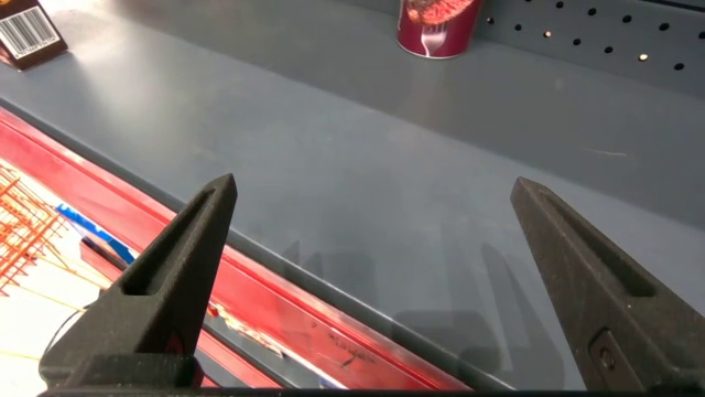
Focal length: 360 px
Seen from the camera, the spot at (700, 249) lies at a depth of 186 mm.
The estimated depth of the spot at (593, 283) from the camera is 82 mm.
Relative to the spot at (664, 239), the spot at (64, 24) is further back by 151 mm.
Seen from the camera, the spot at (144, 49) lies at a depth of 312 mm.
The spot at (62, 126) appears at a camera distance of 247 mm.
